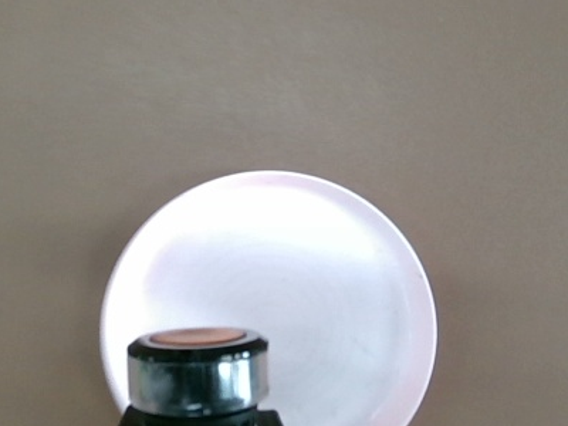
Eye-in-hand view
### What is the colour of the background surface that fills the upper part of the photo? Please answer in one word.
Brown

### Depth estimate for the plate near x=277, y=303, please. (Unit: metres) Leave out the unit.
0.32

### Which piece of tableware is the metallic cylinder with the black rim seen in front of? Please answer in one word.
Plate

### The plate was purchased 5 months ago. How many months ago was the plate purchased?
The plate was purchased 5 months ago.

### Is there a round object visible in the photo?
Yes, there is a round object visible in the photo.

